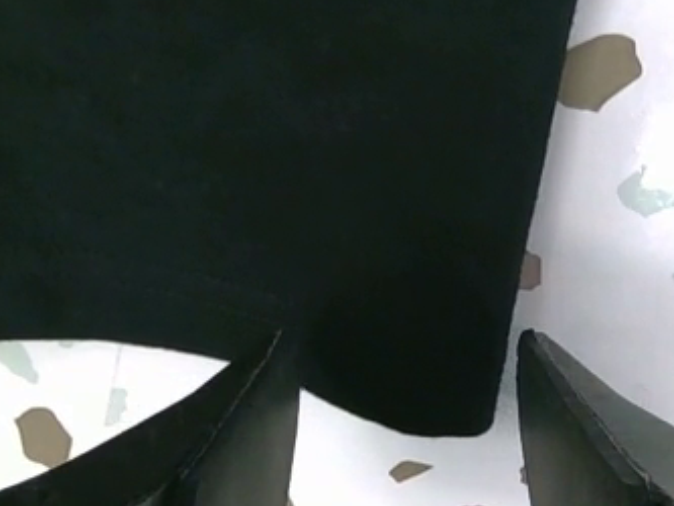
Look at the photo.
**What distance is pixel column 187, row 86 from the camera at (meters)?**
0.150

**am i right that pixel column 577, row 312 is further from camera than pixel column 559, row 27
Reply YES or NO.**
YES.

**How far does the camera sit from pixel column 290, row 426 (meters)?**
0.138

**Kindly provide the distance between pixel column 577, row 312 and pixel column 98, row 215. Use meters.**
0.099

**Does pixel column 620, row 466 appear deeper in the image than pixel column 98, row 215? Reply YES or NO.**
NO.

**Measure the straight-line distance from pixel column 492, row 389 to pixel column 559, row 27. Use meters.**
0.074

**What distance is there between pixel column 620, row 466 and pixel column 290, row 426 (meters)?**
0.068

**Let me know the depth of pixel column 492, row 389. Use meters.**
0.164

